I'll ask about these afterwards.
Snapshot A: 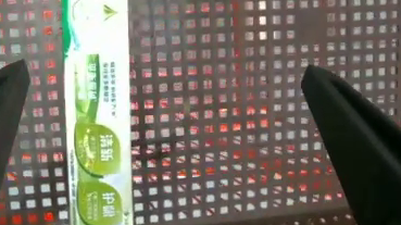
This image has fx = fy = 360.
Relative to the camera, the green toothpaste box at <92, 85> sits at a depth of 18.6 cm.
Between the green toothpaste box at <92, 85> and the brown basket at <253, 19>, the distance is 13.6 cm.
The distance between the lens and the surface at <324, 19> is 28.2 cm.
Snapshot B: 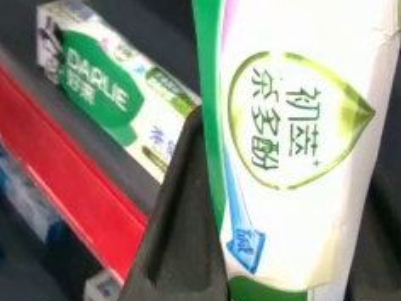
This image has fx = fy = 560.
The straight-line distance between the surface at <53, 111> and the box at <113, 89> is 4.7 cm.
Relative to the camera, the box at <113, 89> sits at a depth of 35.9 cm.
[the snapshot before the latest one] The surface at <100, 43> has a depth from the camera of 18.4 cm.
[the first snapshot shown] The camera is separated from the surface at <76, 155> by 19.1 cm.
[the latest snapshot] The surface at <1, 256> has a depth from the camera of 77.0 cm.
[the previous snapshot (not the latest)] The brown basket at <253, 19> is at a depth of 26.4 cm.
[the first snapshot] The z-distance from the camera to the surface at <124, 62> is 19.0 cm.
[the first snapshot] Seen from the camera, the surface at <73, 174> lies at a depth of 19.3 cm.
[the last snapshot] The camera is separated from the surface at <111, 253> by 33.2 cm.
